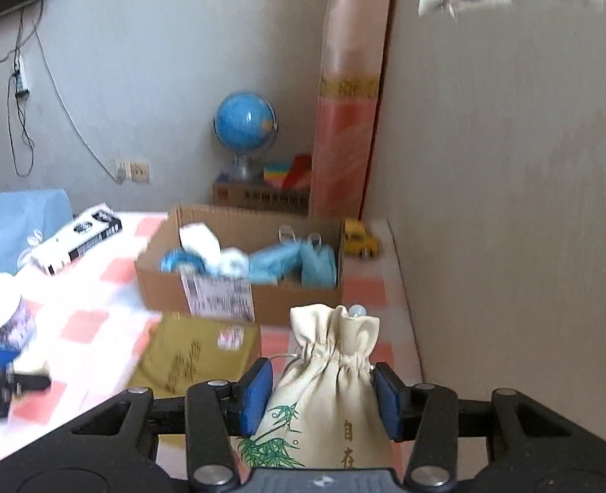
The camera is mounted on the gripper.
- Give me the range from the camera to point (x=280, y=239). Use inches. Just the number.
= 19.1
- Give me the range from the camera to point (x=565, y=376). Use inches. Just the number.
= 5.4
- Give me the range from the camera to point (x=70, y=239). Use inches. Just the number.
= 19.7
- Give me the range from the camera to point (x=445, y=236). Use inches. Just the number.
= 13.7
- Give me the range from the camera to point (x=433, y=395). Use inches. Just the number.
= 3.3
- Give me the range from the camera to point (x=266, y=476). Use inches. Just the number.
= 2.1
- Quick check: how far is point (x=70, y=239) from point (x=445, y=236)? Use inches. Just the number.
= 20.9
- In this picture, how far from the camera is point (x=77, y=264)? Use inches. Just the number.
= 18.9
